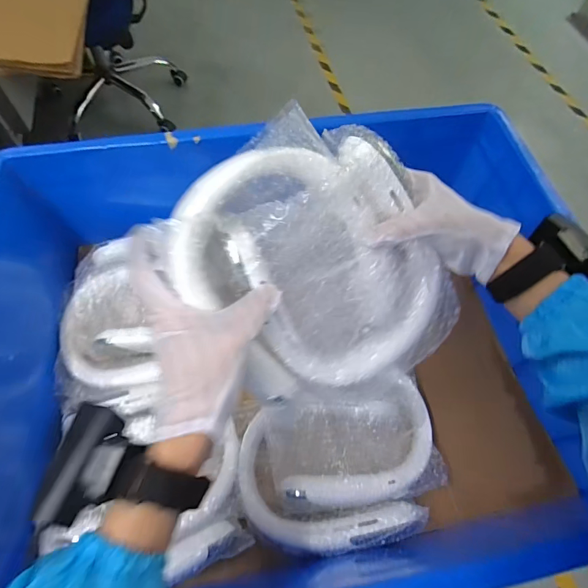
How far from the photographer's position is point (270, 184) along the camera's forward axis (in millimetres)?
302

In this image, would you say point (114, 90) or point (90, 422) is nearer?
point (90, 422)

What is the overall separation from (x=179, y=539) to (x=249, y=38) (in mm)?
2184

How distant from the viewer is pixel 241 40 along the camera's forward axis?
1960 mm

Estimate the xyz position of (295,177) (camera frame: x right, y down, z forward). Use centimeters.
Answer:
(0.1, -9.1, 30.5)

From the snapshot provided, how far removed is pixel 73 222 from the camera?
602 mm

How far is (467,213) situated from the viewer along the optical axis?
32.1 centimetres

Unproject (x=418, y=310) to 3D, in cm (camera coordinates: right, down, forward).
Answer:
(11.7, 1.6, 36.3)

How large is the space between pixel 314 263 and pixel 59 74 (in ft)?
1.745

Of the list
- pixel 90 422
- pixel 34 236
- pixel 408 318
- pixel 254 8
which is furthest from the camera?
pixel 254 8

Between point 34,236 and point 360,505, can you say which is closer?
point 360,505

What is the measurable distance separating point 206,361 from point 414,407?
355 mm

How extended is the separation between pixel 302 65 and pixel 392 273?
1.909 m

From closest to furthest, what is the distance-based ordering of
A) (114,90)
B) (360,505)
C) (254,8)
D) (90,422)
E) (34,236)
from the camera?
(90,422) < (360,505) < (34,236) < (114,90) < (254,8)

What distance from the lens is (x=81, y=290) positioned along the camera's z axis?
583 millimetres

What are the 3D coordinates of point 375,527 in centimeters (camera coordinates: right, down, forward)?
(9.1, 25.9, 43.1)

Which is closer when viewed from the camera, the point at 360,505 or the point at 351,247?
the point at 351,247

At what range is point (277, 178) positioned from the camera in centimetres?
30.0

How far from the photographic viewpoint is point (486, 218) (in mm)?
323

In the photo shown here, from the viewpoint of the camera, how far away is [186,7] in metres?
1.917

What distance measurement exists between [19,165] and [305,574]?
613 mm

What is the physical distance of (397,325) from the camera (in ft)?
1.196

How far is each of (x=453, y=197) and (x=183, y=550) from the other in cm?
44.9
